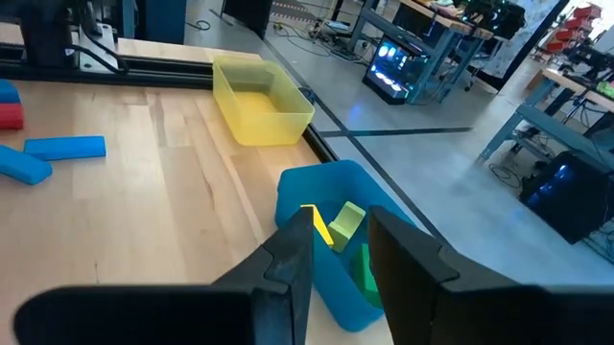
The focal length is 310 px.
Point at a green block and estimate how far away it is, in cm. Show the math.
Location: (343, 225)
Edges: (334, 220), (353, 233)
Size in the image = √((353 - 334)² + (233 - 220)²) = 23 px
Physical size ≈ 2.8 cm
Depth = focal length · physical size / size in the image = 310 · 2.8 / 23 = 37.7 cm
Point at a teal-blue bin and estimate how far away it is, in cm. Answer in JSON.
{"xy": [331, 183], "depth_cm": 42.4}
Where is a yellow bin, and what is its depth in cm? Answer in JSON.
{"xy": [278, 123], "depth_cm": 47.6}
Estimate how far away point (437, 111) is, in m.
3.37
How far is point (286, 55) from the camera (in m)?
3.25
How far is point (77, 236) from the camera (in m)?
0.30
